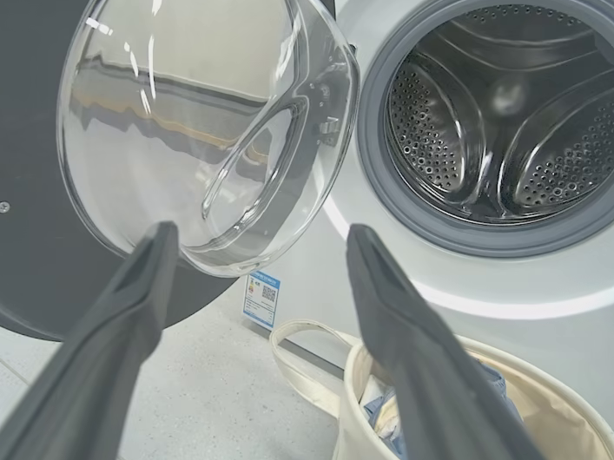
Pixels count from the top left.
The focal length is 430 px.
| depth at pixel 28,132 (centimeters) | 24.8 |
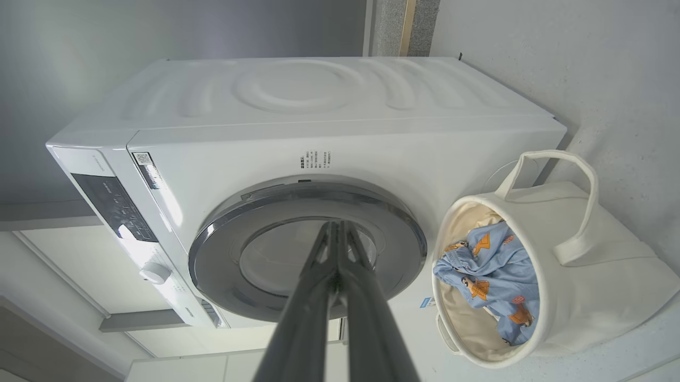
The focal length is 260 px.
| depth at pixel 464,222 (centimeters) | 51.6 |
